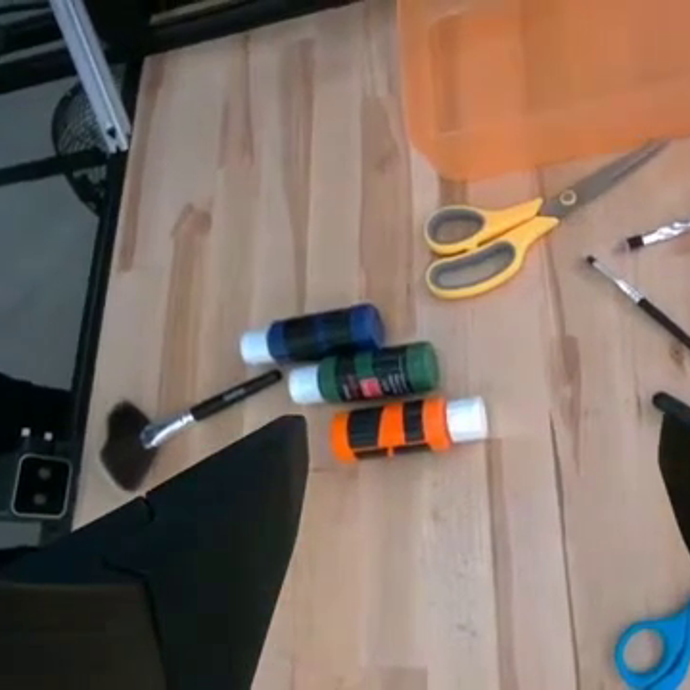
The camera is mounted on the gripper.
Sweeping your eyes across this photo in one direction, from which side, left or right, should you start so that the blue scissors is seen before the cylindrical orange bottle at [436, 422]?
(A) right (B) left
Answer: (A)
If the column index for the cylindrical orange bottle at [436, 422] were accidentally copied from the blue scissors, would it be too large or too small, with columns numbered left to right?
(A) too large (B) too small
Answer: (A)
